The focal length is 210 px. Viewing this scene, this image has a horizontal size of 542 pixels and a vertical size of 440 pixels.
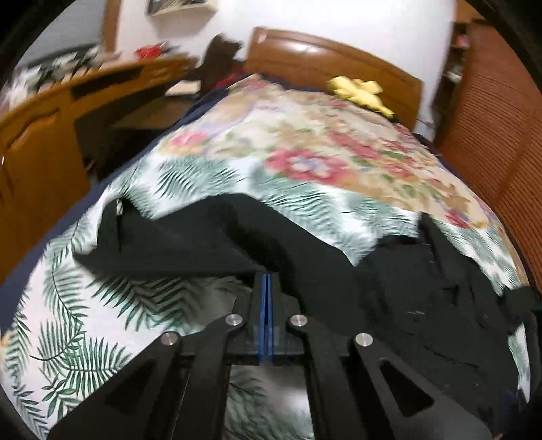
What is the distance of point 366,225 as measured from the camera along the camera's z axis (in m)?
0.343

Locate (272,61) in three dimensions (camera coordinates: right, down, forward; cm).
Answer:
(2.6, -119.7, 116.9)

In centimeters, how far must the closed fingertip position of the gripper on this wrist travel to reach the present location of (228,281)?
9.5

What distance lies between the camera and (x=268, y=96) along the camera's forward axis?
977 millimetres

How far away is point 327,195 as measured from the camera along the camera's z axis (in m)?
0.385

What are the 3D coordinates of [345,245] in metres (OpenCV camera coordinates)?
(0.114, 0.030, 0.297)

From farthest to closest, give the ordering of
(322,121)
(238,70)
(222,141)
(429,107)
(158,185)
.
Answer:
(429,107)
(238,70)
(322,121)
(222,141)
(158,185)

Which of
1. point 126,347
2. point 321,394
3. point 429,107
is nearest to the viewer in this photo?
point 321,394

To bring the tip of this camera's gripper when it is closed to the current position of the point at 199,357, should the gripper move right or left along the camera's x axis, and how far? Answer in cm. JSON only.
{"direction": "left", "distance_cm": 2.2}

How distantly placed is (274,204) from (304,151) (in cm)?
27.3

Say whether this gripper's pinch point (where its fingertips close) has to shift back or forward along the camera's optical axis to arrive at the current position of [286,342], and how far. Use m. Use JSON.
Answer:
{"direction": "back", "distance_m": 0.062}

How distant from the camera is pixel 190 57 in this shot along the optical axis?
45.31 inches

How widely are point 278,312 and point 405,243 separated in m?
0.312

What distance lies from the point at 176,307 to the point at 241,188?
207 millimetres

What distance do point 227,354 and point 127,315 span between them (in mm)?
169

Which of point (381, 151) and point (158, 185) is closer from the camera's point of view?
point (158, 185)

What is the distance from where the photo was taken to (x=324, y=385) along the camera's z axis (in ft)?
0.148

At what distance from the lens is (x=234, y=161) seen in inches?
14.85

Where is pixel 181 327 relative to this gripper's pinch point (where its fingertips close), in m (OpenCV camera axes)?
(-0.084, 0.064, 0.041)

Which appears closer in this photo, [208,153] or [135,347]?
[135,347]

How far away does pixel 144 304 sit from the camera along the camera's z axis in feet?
0.585

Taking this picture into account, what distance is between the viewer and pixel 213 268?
137 mm

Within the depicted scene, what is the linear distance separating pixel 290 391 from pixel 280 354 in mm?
129

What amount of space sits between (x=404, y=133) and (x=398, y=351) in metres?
1.479

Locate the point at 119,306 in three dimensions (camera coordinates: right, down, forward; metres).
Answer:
(-0.158, 0.085, 0.165)

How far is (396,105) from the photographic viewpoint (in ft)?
4.044
